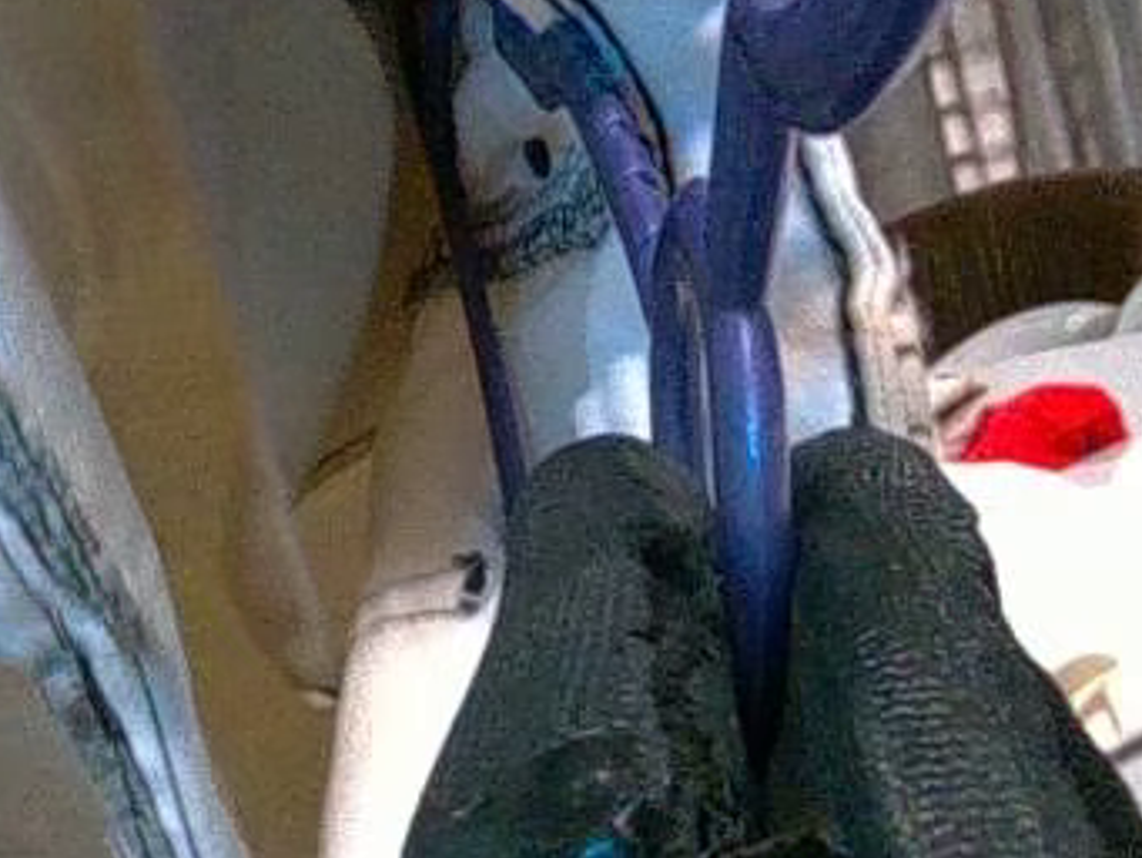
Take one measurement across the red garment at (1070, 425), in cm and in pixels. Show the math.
Real span ≈ 7.0 cm
Opposite edges: (976, 425), (1123, 425)
Span in pixels = 1123 - 976 = 147 px
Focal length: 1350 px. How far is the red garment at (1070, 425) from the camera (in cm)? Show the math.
Depth = focal length * real span / span in pixels = 1350 * 7.0 / 147 = 64.3 cm
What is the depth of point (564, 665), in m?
0.066
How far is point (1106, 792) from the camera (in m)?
0.065
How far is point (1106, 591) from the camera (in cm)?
38.5
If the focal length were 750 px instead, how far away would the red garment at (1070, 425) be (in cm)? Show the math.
Depth = focal length * real span / span in pixels = 750 * 7.0 / 147 = 35.7 cm
